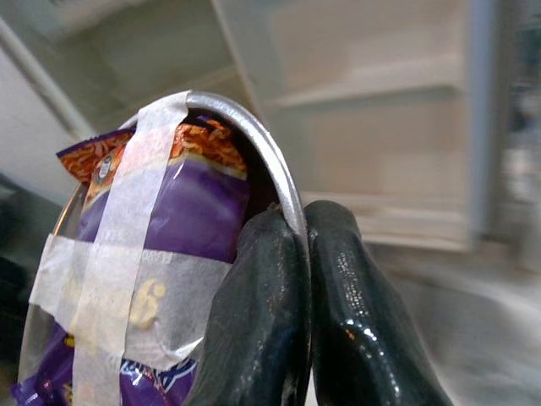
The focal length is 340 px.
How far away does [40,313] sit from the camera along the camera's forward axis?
0.548 feet

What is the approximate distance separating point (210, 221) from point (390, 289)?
6.7 centimetres

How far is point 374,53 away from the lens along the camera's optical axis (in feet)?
1.65

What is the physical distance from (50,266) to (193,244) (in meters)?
0.09

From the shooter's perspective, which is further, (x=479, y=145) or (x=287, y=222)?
(x=479, y=145)

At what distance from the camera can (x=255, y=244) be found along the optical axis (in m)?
0.07

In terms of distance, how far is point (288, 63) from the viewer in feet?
1.83

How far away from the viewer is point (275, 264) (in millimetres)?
66

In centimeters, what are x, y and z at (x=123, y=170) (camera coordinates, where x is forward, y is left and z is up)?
(13.4, 5.8, 1.2)

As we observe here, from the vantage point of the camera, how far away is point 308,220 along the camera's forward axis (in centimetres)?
8.5

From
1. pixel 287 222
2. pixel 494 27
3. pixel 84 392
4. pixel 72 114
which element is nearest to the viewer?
pixel 287 222

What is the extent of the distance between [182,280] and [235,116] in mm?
56

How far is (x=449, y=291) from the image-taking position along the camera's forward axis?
882 mm

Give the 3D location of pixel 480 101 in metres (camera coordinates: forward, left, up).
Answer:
(0.448, -0.276, 0.129)

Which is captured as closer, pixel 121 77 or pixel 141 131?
pixel 141 131

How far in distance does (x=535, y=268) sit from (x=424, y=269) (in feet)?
0.86

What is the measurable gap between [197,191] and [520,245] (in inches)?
38.82

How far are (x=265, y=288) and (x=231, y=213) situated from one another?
0.192ft

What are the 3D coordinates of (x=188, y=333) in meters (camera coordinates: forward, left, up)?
(0.103, 0.025, -0.040)

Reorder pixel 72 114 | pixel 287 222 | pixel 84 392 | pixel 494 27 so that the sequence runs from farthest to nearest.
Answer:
pixel 72 114 → pixel 494 27 → pixel 84 392 → pixel 287 222

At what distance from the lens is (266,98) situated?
0.59 meters

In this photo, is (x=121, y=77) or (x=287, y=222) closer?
(x=287, y=222)

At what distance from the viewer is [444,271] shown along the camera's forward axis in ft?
3.02
